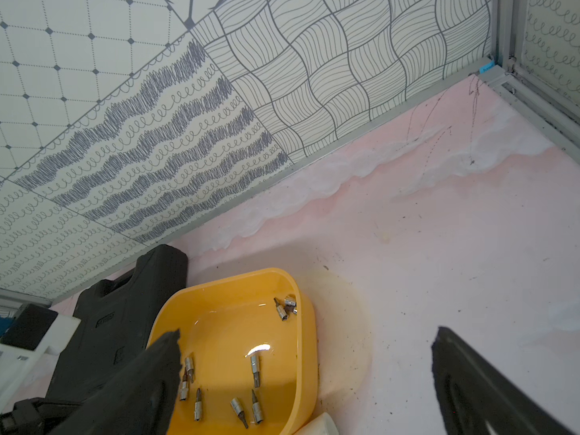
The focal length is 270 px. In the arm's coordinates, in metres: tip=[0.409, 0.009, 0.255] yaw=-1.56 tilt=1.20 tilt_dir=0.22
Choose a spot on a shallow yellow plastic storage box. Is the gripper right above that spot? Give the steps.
Shallow yellow plastic storage box: at (223, 314)
Where the gripper would land: (420, 397)
Gap right in the image ≈ -0.262 m
Gap up in the image ≈ 0.103 m
Image right, in the arm's axes = (cos(yaw), sin(yaw)) = (cos(-1.56), sin(-1.56)) = (0.011, -1.000)
Image up, in the arm's axes = (-sin(yaw), cos(yaw)) = (1.000, 0.011)
Move = gap right × image right + gap up × image up = -0.262 × (0.011, -1.000) + 0.103 × (1.000, 0.011) = (0.100, 0.263) m
New position = tip + move = (0.409, 0.009) + (0.100, 0.263) = (0.509, 0.272) m
Length of the move = √(0.100² + 0.263²) = 0.281 m
Lined up (within 0.02 m)? 0.281 ≥ 0.02, so no
